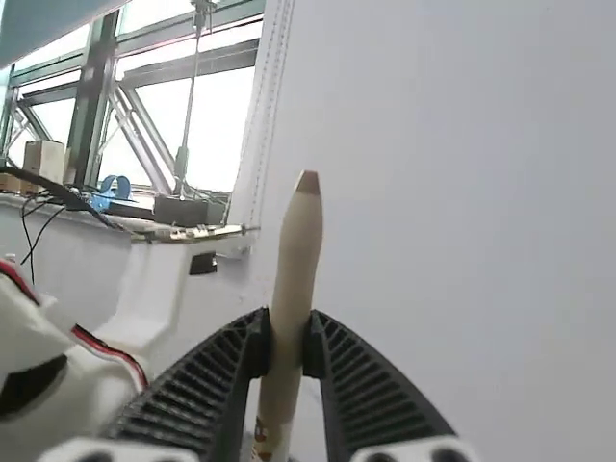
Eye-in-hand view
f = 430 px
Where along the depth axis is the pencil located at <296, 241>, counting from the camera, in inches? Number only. 5
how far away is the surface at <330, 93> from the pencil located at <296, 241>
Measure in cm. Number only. 62
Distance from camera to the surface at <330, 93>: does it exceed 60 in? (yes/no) no
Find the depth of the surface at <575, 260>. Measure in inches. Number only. 19
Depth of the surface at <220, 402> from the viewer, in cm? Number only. 9
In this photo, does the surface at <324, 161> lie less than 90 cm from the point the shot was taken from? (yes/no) yes
